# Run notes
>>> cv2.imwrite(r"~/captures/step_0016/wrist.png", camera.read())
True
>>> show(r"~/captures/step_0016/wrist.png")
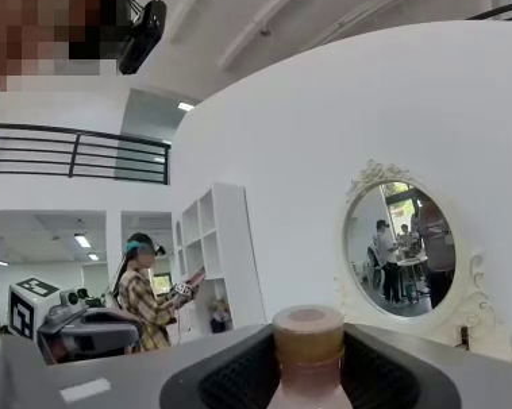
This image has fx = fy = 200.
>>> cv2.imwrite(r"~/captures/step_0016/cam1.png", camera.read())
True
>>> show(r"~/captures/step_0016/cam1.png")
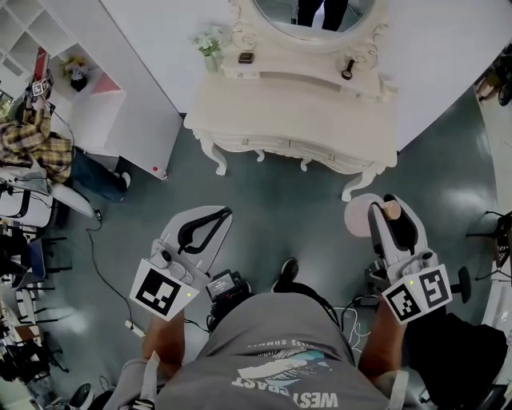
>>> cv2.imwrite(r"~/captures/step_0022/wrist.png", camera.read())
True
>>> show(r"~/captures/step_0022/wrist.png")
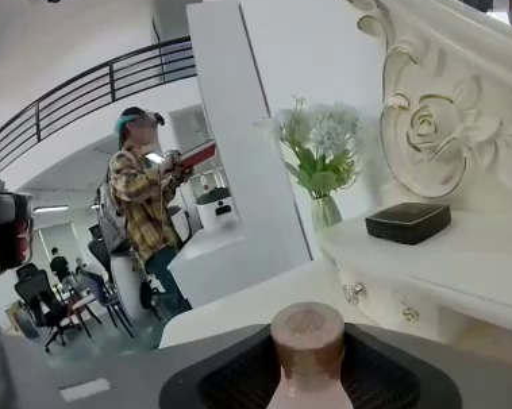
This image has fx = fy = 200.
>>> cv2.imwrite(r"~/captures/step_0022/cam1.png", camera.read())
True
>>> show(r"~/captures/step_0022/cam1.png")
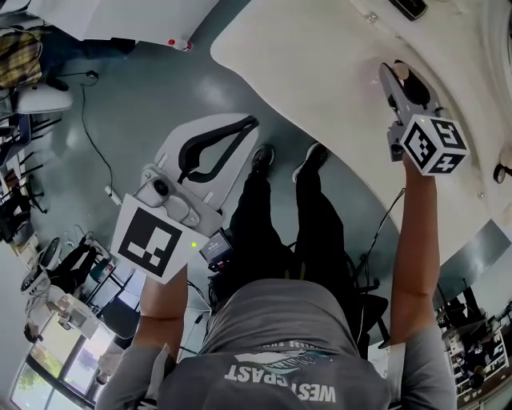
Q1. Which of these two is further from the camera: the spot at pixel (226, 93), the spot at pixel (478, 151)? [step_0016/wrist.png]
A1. the spot at pixel (226, 93)

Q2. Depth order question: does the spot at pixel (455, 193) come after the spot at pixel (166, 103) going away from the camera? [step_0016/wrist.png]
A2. no

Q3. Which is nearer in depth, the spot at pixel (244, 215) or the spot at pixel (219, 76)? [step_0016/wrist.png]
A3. the spot at pixel (244, 215)

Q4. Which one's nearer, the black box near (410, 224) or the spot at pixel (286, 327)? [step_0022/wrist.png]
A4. the spot at pixel (286, 327)

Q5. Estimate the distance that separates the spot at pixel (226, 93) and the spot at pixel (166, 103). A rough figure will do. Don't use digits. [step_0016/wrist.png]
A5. three hundred eighteen centimetres

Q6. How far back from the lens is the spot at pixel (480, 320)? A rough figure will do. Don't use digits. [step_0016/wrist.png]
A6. thirty-six centimetres

